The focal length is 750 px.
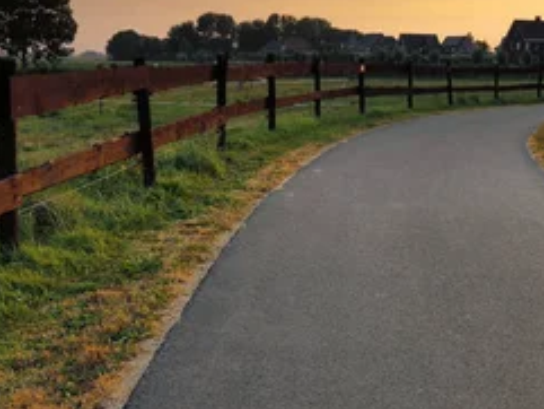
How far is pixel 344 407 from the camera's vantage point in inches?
157

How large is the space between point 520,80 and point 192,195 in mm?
42503

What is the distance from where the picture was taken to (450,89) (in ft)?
86.2

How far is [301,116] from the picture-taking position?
1977cm

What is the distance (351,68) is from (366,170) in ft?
35.2

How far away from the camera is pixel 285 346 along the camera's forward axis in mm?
4880

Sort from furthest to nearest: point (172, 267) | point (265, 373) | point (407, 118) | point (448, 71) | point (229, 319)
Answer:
point (448, 71) → point (407, 118) → point (172, 267) → point (229, 319) → point (265, 373)

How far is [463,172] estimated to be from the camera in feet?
36.5

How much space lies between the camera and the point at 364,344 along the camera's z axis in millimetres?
4806

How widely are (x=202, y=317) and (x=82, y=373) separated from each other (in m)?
1.03

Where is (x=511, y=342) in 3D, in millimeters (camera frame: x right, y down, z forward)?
(1520, 883, 4710)

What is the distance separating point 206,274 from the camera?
6.55m

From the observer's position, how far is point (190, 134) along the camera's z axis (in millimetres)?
11362

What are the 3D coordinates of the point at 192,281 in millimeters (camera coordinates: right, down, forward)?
(-597, 597, 6375)

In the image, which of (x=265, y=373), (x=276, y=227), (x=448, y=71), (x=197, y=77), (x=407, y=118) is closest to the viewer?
(x=265, y=373)

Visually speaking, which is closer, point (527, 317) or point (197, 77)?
point (527, 317)

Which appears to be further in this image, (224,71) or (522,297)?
(224,71)

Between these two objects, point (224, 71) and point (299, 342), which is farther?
point (224, 71)

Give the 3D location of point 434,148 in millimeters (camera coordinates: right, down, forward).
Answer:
(3085, -1054, 14004)

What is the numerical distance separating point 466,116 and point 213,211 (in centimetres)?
1419

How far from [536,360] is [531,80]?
46.1 metres

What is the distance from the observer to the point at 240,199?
957 centimetres

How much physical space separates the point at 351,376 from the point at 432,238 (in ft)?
10.7
